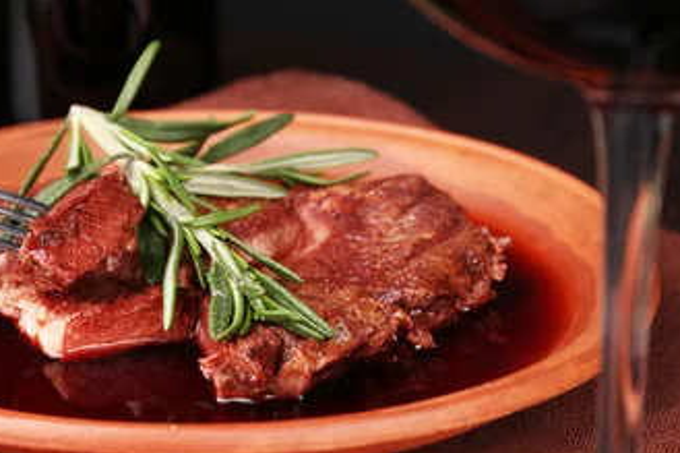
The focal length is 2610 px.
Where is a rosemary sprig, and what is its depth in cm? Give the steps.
Position in the image: (187, 209)
Edge pixels: (75, 106), (331, 329)
Span in the image = √((331 − 75)² + (329 − 106)²) = 340 px
Physical span ≈ 7.6 cm
Depth = focal length × physical span ÷ span in the image = 2610 × 7.6 ÷ 340 = 58.3 cm
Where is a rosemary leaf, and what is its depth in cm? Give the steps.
Position in the image: (302, 162)
Edge pixels: (213, 170), (375, 154)
Span in the image = √((375 − 213)² + (170 − 154)²) = 163 px
Physical span ≈ 3.8 cm
Depth = focal length × physical span ÷ span in the image = 2610 × 3.8 ÷ 163 = 60.8 cm
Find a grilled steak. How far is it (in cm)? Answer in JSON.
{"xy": [313, 232], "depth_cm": 59.2}
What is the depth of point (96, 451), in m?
0.49
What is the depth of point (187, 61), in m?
0.75
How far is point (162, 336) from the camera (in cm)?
55.7
